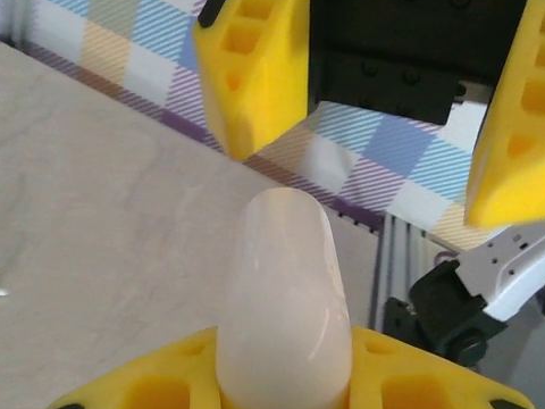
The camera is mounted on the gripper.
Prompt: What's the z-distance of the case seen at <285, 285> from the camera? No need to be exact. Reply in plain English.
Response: It's about 7 cm away.

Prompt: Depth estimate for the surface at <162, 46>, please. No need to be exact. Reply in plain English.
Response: Depth: 75 cm.

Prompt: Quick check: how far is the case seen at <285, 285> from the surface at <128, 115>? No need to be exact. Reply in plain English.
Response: Roughly 71 cm in a straight line.

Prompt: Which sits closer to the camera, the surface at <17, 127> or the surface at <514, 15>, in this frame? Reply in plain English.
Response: That's the surface at <514, 15>.

